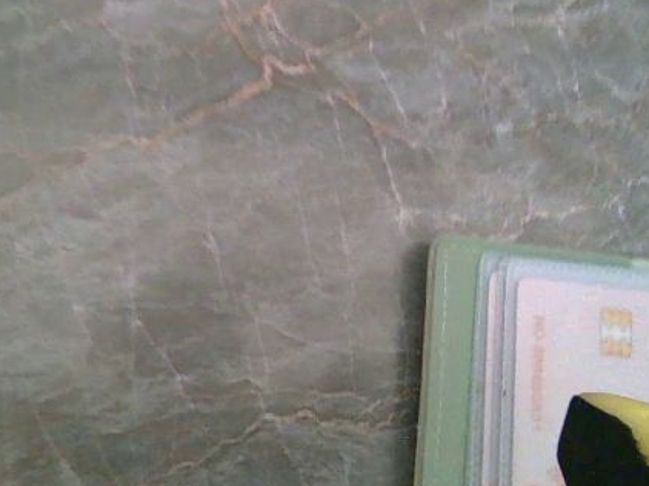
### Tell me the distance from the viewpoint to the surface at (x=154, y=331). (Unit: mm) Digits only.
145

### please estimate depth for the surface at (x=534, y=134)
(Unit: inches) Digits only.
6.9

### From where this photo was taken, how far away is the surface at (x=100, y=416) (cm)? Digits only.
14.0

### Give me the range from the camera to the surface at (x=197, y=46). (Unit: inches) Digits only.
6.2

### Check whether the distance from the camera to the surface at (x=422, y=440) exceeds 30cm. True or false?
False.

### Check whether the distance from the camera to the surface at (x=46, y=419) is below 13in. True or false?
True.

